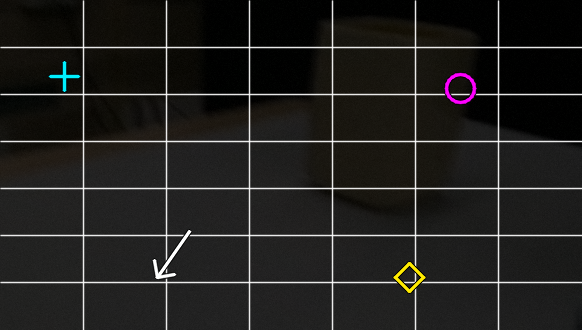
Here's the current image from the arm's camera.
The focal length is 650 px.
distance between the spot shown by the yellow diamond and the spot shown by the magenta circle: 14 cm
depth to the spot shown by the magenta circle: 44 cm
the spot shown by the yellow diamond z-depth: 35 cm
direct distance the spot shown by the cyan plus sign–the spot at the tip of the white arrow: 140 cm
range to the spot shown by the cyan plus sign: 160 cm
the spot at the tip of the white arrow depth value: 32 cm
